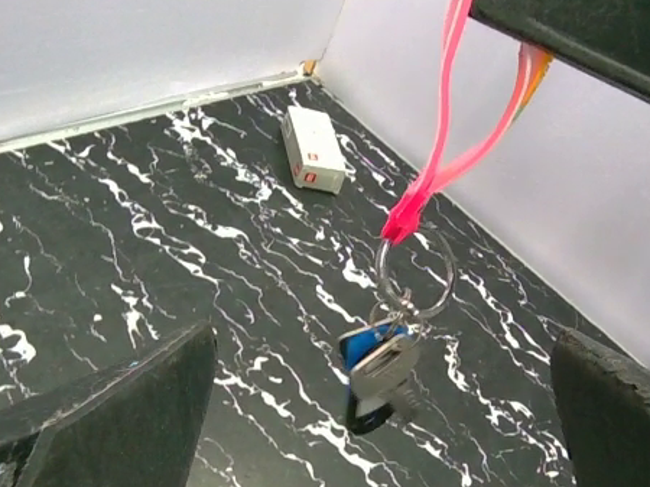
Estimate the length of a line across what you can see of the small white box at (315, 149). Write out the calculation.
Real size: about 6.3 cm
Opposite edges: (287, 156), (338, 144)
Size in pixels = sqrt((338 - 287)^2 + (156 - 144)^2) = 52 px
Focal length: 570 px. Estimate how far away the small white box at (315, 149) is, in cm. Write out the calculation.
Distance = focal length * real size / size in pixels = 570 * 6.3 / 52 = 69.1 cm
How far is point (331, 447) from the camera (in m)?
0.462
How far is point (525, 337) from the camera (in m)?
0.661
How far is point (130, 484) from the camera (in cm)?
10.2
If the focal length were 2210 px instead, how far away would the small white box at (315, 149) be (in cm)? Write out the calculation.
Distance = focal length * real size / size in pixels = 2210 * 6.3 / 52 = 267.8 cm
